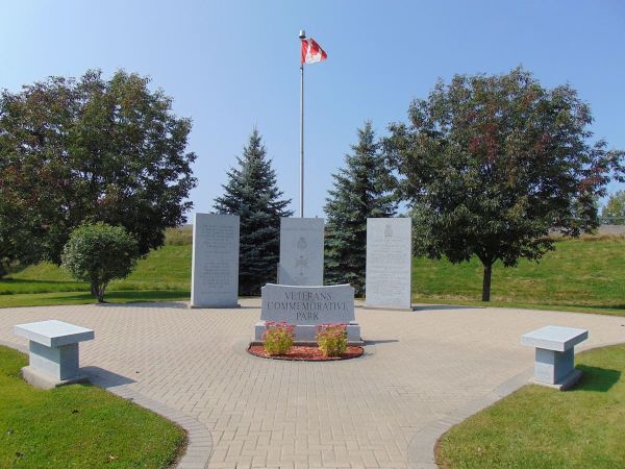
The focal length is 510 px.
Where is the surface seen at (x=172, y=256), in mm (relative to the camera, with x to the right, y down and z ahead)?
(-10065, 1609, 36719)

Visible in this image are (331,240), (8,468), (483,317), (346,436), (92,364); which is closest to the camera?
(8,468)

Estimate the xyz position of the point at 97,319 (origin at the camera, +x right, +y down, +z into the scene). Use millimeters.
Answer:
(-5290, 2088, 12570)

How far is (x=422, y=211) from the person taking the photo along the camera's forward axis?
61.0 feet

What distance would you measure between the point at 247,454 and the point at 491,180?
16.0m

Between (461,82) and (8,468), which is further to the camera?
(461,82)

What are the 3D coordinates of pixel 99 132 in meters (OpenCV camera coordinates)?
(-8.41, -4.01, 20.19)

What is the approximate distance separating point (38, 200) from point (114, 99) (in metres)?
5.09

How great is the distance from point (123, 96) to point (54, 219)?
5.72m

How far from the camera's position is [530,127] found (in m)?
17.8

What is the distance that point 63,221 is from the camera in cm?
2055

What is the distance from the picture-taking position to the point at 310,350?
29.8 feet

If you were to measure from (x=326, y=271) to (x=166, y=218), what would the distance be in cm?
741

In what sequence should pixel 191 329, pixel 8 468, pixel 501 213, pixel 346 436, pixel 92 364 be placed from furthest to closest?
1. pixel 501 213
2. pixel 191 329
3. pixel 92 364
4. pixel 346 436
5. pixel 8 468

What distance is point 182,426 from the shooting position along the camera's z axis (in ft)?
16.6

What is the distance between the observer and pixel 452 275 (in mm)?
28656

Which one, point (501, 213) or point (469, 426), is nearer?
point (469, 426)

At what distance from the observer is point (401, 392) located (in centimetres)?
650

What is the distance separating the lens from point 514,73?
62.2ft

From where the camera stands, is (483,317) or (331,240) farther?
(331,240)

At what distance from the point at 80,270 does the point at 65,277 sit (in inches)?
847

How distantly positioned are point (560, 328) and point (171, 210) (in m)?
17.7

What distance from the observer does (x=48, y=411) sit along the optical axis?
17.3ft
